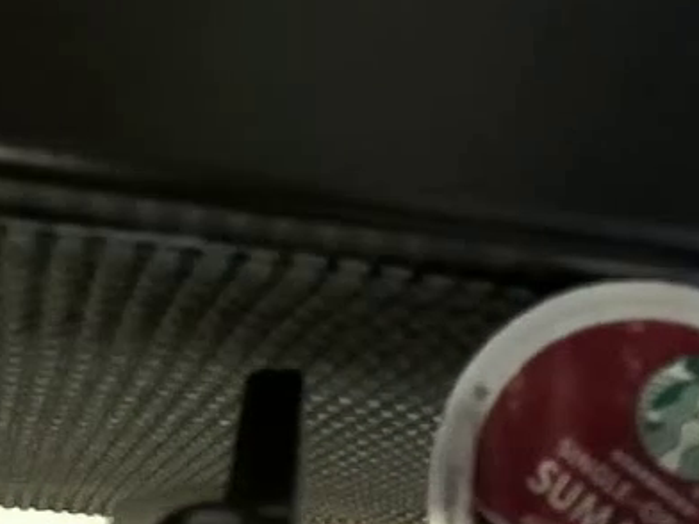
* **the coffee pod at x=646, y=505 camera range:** 15 cm
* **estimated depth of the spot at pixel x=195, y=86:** 13 cm
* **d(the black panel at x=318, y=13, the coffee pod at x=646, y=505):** 7 cm
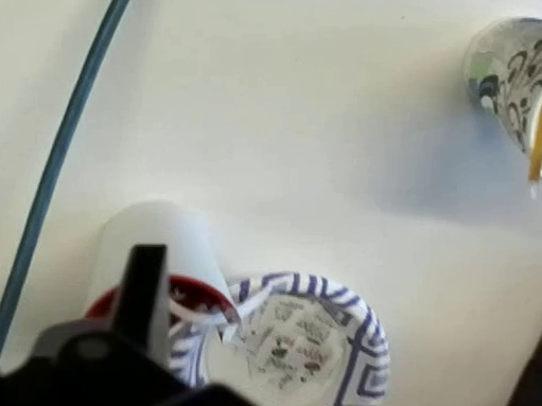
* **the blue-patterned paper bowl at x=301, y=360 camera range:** 54 cm
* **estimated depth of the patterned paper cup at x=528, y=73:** 39 cm
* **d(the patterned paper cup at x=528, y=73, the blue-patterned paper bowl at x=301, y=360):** 25 cm
